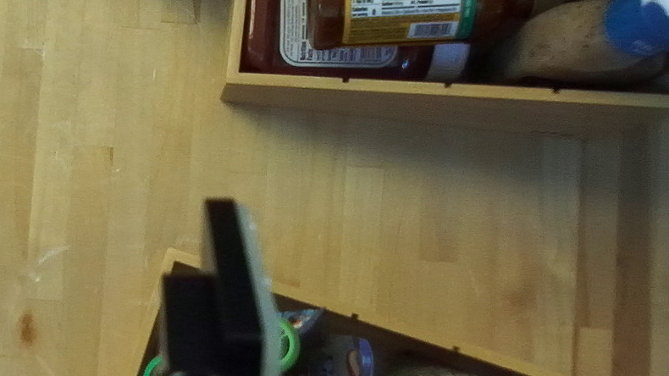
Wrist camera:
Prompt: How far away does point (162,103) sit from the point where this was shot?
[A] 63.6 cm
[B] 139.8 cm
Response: A

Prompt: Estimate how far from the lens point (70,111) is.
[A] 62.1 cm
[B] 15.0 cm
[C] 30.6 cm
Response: A

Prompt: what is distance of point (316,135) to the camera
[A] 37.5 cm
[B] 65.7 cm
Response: B

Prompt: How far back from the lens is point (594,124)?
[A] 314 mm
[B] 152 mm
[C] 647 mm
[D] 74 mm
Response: C

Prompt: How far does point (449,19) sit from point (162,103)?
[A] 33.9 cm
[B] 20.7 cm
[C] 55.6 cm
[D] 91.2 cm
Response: B

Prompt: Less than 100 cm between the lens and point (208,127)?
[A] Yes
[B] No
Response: A

